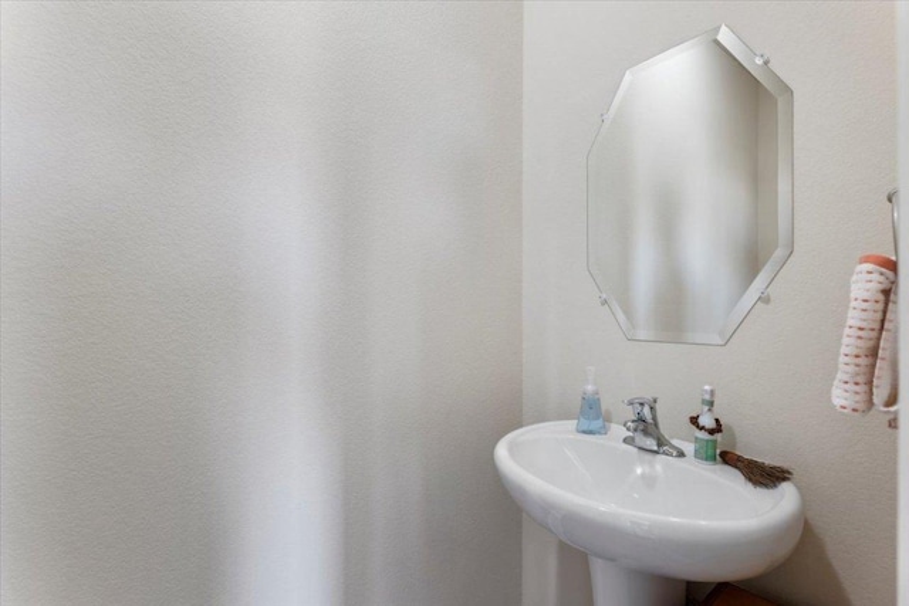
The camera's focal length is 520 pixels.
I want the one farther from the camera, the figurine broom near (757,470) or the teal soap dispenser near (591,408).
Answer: teal soap dispenser
